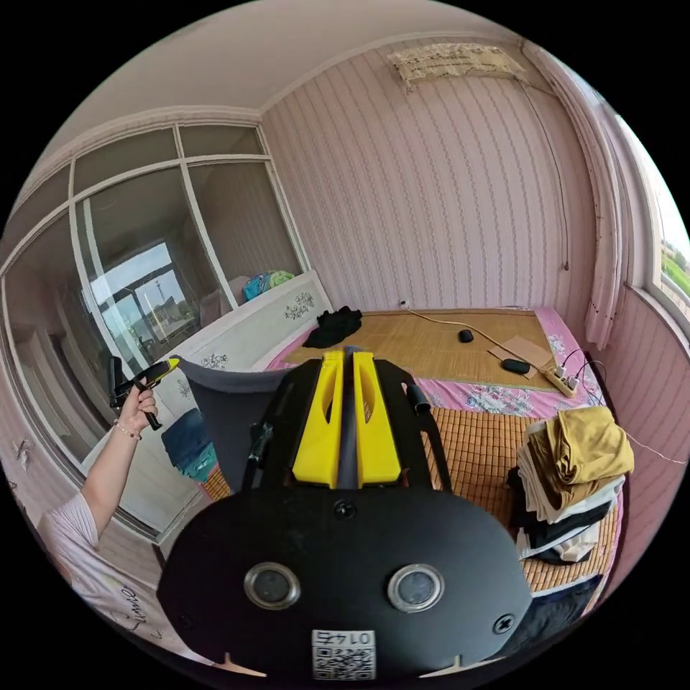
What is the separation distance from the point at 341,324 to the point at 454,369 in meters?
0.99

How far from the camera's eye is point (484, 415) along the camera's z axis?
0.67 m

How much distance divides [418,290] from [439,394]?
1.02 m

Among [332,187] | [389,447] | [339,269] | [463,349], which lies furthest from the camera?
[339,269]

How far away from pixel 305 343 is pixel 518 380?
4.849 ft

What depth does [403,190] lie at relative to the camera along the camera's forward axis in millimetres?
1158

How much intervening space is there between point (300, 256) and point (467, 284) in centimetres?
151.0

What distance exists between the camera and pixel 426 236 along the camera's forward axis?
1.29 metres

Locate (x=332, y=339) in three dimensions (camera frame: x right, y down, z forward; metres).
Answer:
(-0.109, -0.094, 1.549)

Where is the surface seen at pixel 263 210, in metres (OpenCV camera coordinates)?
(-0.823, -1.399, 1.610)

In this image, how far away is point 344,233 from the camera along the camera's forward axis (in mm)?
1557

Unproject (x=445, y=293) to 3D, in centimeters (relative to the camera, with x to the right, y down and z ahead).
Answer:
(78.9, -46.3, 145.8)

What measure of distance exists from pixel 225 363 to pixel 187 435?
605 millimetres

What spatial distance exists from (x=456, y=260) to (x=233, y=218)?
2.19 m

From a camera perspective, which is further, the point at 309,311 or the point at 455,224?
the point at 309,311

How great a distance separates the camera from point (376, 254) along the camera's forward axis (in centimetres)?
155.0

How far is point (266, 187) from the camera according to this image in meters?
1.45

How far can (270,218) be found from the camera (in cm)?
165.0

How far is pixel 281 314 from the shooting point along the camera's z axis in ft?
5.24

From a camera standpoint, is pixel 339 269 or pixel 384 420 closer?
pixel 384 420

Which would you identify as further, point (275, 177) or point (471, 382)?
point (275, 177)

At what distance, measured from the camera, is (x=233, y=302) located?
1.33 meters

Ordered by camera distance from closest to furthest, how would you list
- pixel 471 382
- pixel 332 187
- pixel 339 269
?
pixel 471 382, pixel 332 187, pixel 339 269
